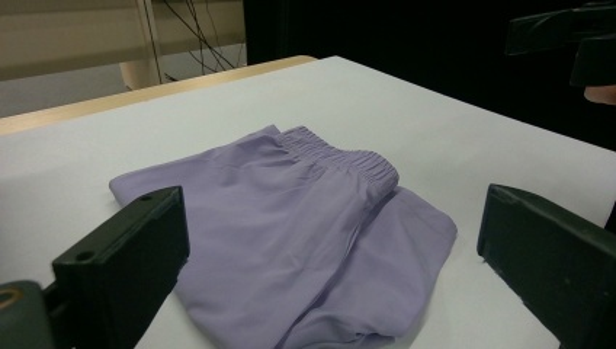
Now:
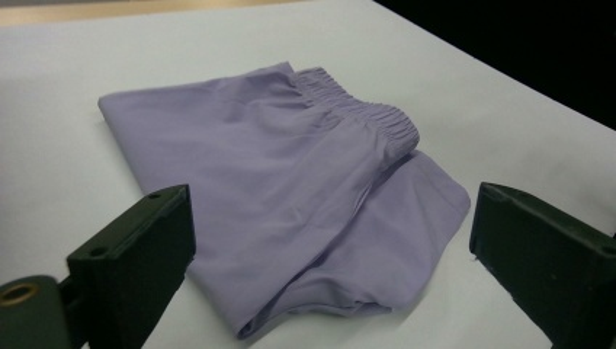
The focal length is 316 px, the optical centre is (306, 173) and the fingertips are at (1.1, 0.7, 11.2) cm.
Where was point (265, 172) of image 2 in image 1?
[262, 226]
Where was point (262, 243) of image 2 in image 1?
[265, 291]
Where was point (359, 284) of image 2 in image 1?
[358, 317]
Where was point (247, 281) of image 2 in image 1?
[254, 329]
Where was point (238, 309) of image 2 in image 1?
out of view
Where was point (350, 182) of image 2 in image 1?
[339, 224]
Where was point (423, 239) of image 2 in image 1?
[415, 267]
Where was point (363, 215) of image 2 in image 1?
[357, 253]
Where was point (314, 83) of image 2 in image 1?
[298, 140]
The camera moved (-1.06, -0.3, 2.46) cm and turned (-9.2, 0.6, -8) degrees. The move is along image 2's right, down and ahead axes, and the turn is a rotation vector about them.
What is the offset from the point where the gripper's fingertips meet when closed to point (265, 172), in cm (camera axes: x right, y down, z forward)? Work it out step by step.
Same point in image 1: (262, 226)
Lens distortion: small
Corrected for the turn = (262, 226) rotated by (9.2, -0.6, 8) degrees = (256, 168)
Parallax in x = 256 - 265 = -9 px, too small to triangulate
Depth ~ 23.3 cm
Right of the camera = (x - centre x) * depth / focal length = (265 - 306) * 23.3 / 316 = -3.0 cm
Down from the camera = (y - centre y) * depth / focal length = (172 - 173) * 23.3 / 316 = -0.1 cm
From the fingertips = (right, down, depth) - fingertips = (-3.0, -0.1, 23.3) - (1.1, 0.7, 11.2) = (-4.1, -0.8, 12.1) cm
Between the fingers? no
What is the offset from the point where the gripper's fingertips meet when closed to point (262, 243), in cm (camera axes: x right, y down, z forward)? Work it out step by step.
Same point in image 1: (265, 291)
Lens distortion: small
Corrected for the turn = (265, 291) rotated by (9.2, -0.6, 8) degrees = (252, 230)
Parallax in y = 230 - 243 = -13 px
Pixels from centre = 230 - 173 = 57 px
Depth = (focal length * move down - pixels from centre * move ahead) / parallax = (316 * (-0.3) - 57 * 2.46) / (-13) = (-94.8 - 140.22) / (-13) = -235.02 / (-13) = 18.1 cm
Right of the camera = (x - centre x) * depth / focal length = (262 - 306) * 18.1 / 316 = -2.5 cm
Down from the camera = (y - centre y) * depth / focal length = (243 - 173) * 18.1 / 316 = 4.0 cm
From the fingertips = (right, down, depth) - fingertips = (-2.5, 4.0, 18.1) - (1.1, 0.7, 11.2) = (-3.6, 3.3, 6.9) cm
Between the fingers? no
